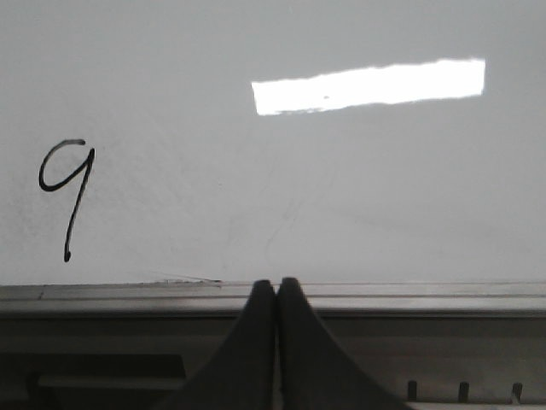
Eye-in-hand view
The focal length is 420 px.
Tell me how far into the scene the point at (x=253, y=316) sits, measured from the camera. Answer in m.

0.091 meters

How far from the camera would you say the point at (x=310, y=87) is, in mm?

310 millimeters

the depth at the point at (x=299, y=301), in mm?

97 millimeters

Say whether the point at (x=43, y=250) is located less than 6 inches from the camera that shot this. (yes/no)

no

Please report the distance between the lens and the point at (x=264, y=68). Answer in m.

0.320 meters

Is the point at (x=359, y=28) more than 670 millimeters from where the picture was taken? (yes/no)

no

